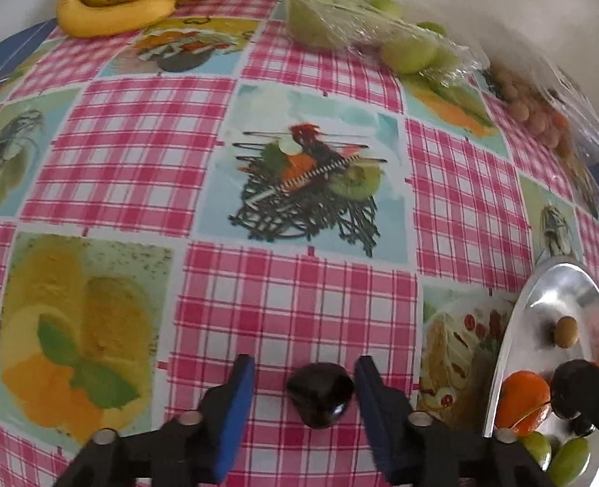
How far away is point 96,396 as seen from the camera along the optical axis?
4.12 inches

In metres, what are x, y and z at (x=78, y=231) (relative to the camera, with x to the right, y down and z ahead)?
(-0.123, -0.012, 0.132)

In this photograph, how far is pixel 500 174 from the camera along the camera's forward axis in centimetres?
21.3

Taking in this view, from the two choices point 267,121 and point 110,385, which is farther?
point 267,121

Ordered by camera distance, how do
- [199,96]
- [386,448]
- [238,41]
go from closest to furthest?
[386,448]
[199,96]
[238,41]

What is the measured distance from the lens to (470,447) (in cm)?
6.0

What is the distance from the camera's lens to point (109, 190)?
14.4 cm

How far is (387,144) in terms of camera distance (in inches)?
7.55

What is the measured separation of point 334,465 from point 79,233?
183mm

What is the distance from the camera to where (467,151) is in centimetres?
21.1

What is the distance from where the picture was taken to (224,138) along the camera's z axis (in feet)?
0.554

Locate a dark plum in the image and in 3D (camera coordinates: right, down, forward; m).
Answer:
(321, 393), at (0.009, 0.060, 0.108)

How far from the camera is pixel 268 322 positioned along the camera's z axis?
135 millimetres

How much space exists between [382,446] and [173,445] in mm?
59

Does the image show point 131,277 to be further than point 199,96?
No

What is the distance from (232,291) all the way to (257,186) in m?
0.060

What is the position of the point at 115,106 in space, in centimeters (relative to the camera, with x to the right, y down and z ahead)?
(-13.0, -10.3, 16.6)

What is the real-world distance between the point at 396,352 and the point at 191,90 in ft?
0.698
